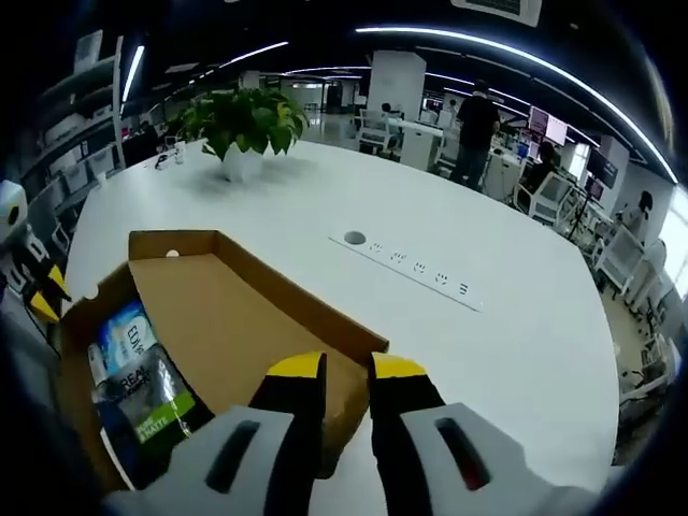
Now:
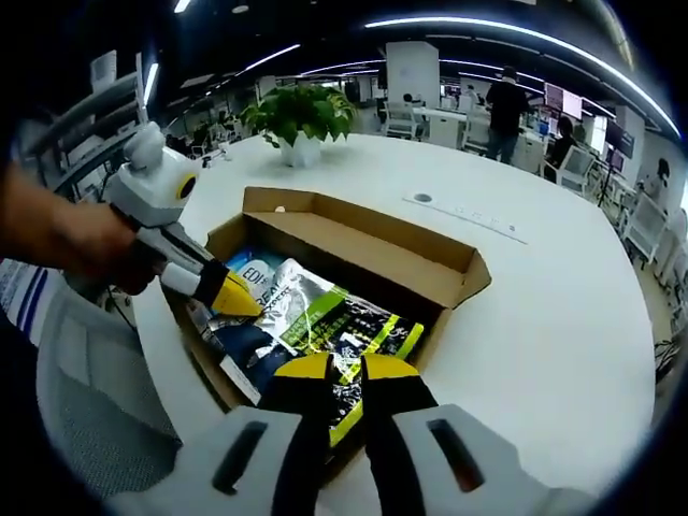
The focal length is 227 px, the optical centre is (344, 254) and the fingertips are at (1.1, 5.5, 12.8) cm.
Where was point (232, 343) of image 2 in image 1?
[105, 420]
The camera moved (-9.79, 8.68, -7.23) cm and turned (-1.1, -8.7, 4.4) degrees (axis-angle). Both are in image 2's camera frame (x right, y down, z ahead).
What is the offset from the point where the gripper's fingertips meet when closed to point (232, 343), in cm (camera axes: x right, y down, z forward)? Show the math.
Match in image 1: (105, 420)
Lens distortion: too large to triangulate
Estimated depth ≈ 16.7 cm
Right of the camera ≈ -9.6 cm
Down from the camera ≈ 7.7 cm
Offset = (right, down, depth) - fingertips = (-9.6, 7.7, 16.7) - (1.1, 5.5, 12.8) = (-10.7, 2.2, 3.9) cm
Between the fingers? no
